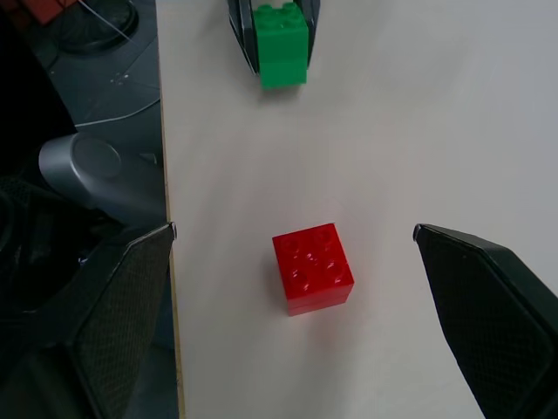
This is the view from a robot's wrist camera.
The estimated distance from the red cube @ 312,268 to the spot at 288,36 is 15 centimeters.
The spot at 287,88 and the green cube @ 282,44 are 4 centimeters apart.
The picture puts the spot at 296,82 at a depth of 24 centimeters.
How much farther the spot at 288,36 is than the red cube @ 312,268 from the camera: 6 centimeters.
